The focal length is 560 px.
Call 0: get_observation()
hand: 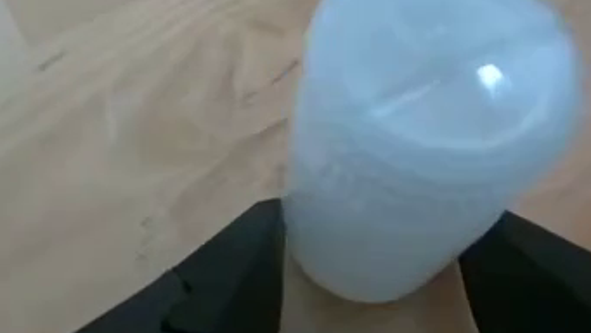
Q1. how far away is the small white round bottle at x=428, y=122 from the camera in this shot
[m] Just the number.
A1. 0.068

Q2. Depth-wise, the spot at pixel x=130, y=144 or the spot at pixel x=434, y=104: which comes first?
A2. spot at pixel x=434, y=104

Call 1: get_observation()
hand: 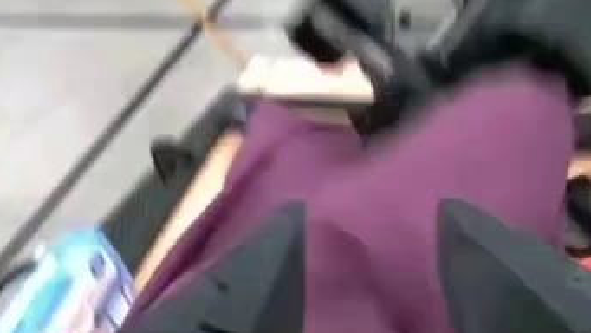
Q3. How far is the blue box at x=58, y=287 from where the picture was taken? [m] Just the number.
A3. 0.501

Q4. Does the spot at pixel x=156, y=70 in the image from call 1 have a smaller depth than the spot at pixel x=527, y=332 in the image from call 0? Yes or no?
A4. No

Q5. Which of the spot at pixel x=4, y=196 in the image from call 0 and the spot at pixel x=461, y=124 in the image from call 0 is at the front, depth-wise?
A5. spot at pixel x=461, y=124 in the image from call 0

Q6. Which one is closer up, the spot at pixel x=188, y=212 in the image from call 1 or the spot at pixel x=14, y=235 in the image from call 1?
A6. spot at pixel x=188, y=212 in the image from call 1

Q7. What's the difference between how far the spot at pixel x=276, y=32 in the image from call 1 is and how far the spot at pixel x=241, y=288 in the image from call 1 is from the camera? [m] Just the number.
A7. 2.675

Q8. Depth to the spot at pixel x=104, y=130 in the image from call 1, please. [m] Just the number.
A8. 2.374

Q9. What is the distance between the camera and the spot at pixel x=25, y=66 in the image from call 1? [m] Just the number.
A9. 2.916

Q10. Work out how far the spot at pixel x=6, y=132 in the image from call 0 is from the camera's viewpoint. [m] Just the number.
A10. 0.127

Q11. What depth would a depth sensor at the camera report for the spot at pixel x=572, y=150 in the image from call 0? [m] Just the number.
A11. 0.127

